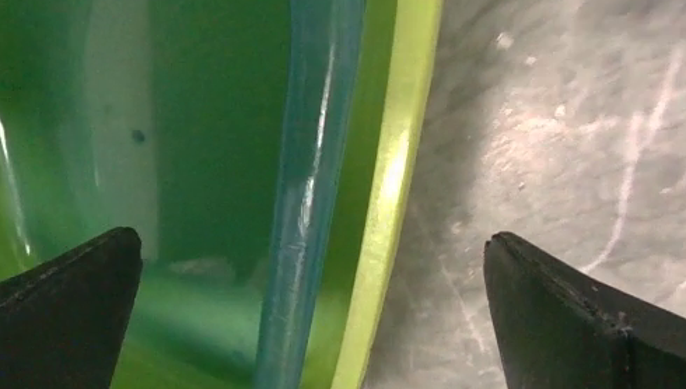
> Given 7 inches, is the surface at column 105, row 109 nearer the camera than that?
Nope.
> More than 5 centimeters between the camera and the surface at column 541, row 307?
Yep.
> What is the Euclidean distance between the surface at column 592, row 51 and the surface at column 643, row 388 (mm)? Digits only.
143
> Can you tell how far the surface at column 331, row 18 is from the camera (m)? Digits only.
0.118
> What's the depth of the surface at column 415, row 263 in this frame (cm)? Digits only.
26.6
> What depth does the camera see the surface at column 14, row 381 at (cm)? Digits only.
9.2
